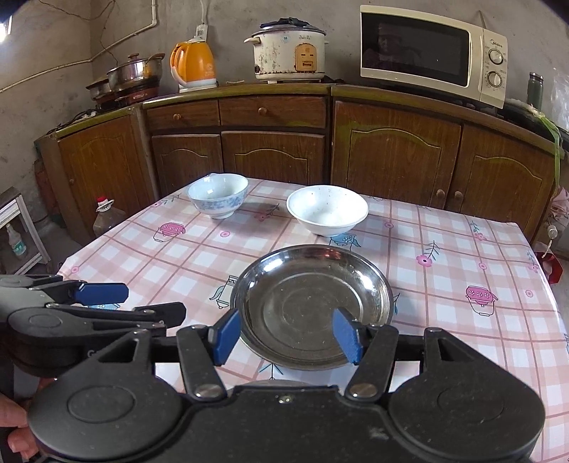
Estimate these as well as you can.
Tell me the distance from the viewpoint to the white bowl near 327,209. In cm, please. Roughly is fine. -> That's 53 centimetres.
Ranking the rice cooker near 290,53 and the large steel plate near 313,306 by distance from the camera, which comes out farther? -> The rice cooker is deeper.
Is the microwave near 432,53 set back farther from the camera than the surface at 86,290? Write 1 for yes and 0 for no. -> 1
I want to know how far the kettle near 194,64 is from the camera. In cm, please. Roughly is fine. -> About 82 centimetres.
Give the depth of the surface at 326,169 relative to the camera. In cm, please. Roughly is fine. -> Roughly 81 centimetres.
Camera-wise, the surface at 353,157 or the surface at 446,281, which is closer? -> The surface at 446,281.
